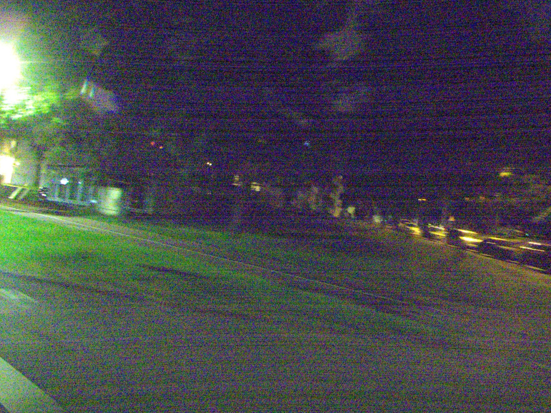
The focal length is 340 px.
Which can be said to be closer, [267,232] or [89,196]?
[267,232]

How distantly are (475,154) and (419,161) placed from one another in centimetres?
229

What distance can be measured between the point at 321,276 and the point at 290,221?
813 inches

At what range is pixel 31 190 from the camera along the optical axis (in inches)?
1187

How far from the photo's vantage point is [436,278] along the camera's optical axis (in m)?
10.3

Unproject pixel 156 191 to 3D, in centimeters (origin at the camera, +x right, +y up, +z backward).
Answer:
(-981, 119, -2866)

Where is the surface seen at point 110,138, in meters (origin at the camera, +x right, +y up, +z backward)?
(-10.48, 4.14, -22.30)

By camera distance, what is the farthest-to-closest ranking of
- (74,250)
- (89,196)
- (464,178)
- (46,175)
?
(46,175), (89,196), (464,178), (74,250)

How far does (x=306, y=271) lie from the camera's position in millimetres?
9730

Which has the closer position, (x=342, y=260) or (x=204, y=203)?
(x=342, y=260)

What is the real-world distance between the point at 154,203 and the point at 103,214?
10.3 m

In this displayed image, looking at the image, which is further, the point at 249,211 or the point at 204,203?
the point at 249,211

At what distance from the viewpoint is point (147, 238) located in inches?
489

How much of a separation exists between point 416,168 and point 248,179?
760 centimetres

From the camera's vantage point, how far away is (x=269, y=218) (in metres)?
32.1

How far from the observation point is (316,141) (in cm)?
1076

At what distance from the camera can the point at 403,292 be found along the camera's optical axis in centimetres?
836

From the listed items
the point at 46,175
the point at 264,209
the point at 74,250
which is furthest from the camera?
the point at 264,209

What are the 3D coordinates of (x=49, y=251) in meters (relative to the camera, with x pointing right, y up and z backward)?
(-4.33, -0.84, -6.73)

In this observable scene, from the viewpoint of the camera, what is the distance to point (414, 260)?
13.8 m

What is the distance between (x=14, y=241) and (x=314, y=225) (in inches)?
861

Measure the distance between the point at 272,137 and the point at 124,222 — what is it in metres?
8.50

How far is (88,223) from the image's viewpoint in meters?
15.0
